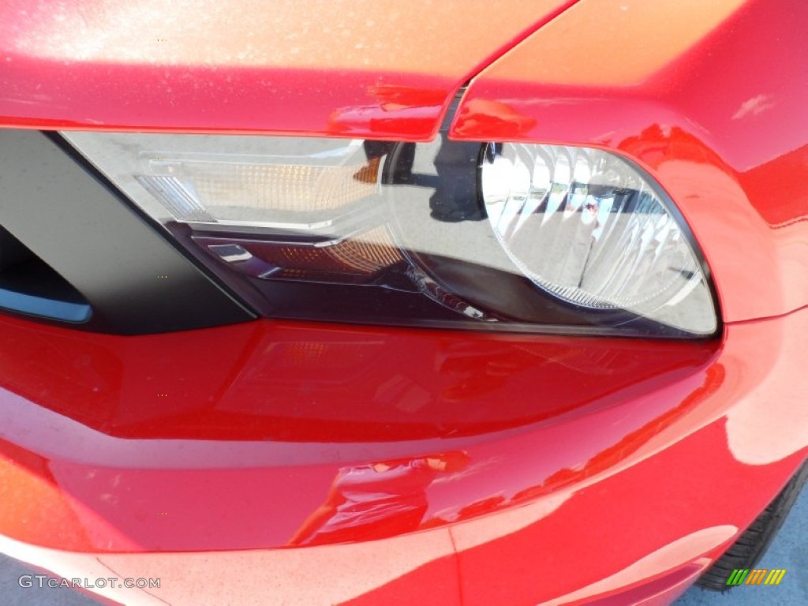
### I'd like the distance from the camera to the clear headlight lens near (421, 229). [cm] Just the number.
89

